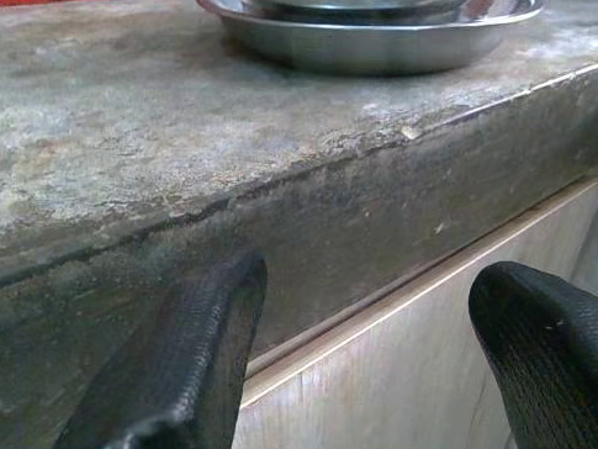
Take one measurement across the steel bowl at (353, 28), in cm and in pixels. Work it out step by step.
Physical span ≈ 14.3 cm
Endpoints: (226, 28), (512, 28)
Span in the image = 512 − 226 = 286 px
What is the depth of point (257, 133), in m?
0.188
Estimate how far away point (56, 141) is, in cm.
17.9
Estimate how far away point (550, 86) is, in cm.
24.9
